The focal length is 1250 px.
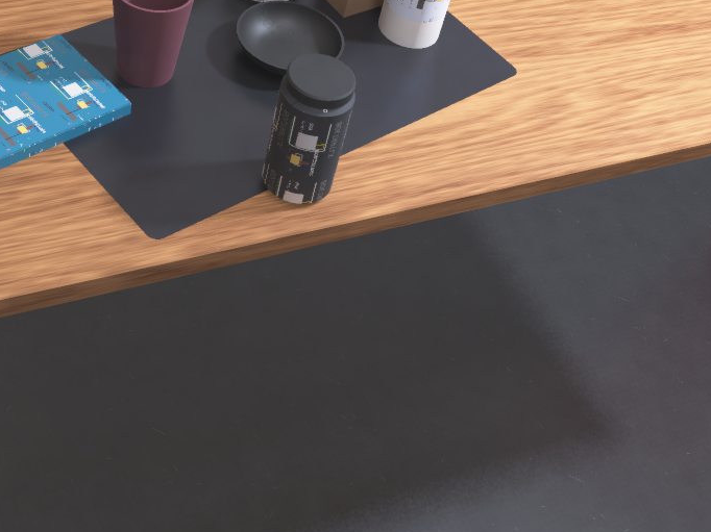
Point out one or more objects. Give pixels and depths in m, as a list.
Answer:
- bowl (287, 33): 1.471 m
- cup (148, 29): 1.296 m
- jar (309, 128): 1.212 m
- book (31, 104): 1.292 m

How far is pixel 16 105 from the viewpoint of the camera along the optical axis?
1.287m

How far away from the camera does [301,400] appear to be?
2.171m

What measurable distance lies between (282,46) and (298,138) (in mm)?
266

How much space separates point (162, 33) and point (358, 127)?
24.0 centimetres

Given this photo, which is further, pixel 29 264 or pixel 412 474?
pixel 412 474

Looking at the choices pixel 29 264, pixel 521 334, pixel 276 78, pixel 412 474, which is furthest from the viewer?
pixel 521 334

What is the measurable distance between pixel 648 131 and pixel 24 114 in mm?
724

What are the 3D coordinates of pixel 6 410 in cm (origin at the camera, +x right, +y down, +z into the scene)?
(-56.5, 23.5, 204.0)

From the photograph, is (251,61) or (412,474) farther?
(412,474)

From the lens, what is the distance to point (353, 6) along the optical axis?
151.7 centimetres

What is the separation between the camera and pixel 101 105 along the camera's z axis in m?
1.312

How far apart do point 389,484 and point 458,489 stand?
120 millimetres

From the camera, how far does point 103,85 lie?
4.372ft

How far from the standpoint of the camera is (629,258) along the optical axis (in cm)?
257.0

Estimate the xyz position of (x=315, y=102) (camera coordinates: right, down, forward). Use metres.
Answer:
(-0.038, -0.156, 1.191)

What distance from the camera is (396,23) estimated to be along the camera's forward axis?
1.490 meters

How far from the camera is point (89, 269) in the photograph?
118.7 centimetres
